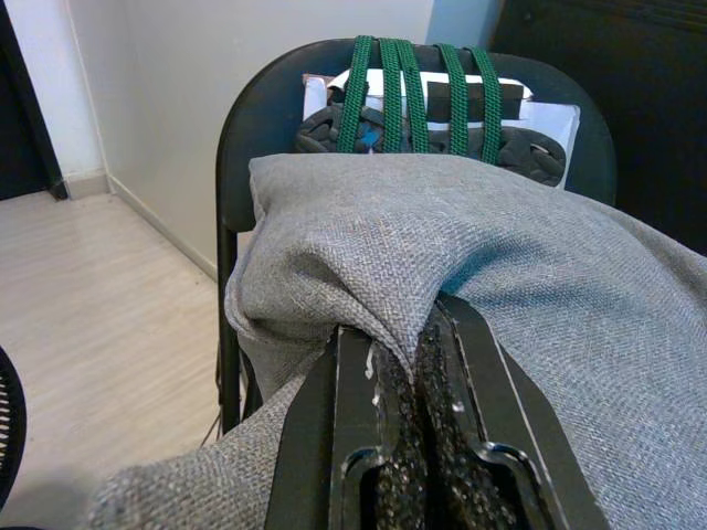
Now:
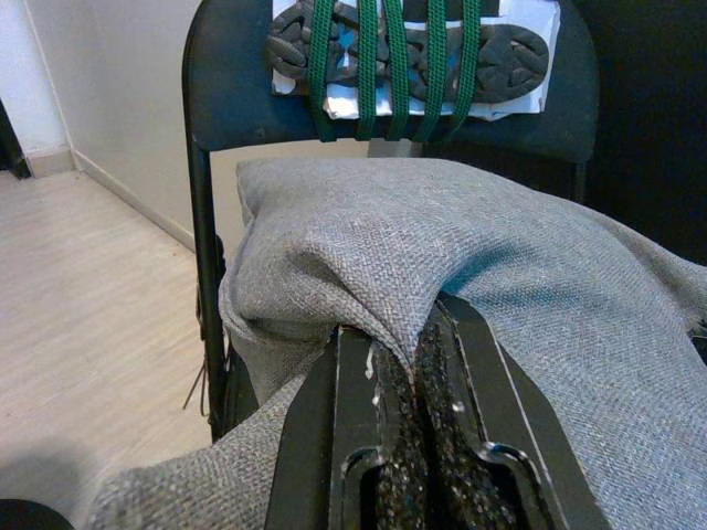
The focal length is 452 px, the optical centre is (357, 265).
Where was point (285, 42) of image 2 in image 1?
[313, 140]
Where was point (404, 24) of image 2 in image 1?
[428, 124]
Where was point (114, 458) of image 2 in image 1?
hidden
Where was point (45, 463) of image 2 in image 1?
[63, 490]
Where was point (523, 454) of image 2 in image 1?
on the gripper
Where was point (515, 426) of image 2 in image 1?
on the gripper
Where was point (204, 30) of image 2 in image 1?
[239, 123]
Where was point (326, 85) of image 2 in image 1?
hidden
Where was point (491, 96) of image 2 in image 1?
hidden
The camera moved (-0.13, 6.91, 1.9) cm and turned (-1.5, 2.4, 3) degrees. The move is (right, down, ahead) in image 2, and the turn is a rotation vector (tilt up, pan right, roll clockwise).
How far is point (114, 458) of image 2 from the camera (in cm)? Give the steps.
Match in image 1: hidden, so can't triangulate
Depth ~ 78.7 cm
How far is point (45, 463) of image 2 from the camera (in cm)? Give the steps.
Match in image 1: (63, 490)
Lens distortion: small
Corrected for the turn = (63, 490) rotated by (1.5, -2.4, -3) degrees = (52, 497)
Disparity in y = 497 - 463 = 34 px
Pixels from centre = 497 - 265 = 232 px
Depth = (focal length * move down - pixels from centre * move ahead) / disparity = (452 * 6.91 - 232 * 1.9) / 34 = (3123.32 - 440.8) / 34 = 2682.52 / 34 = 78.9 cm
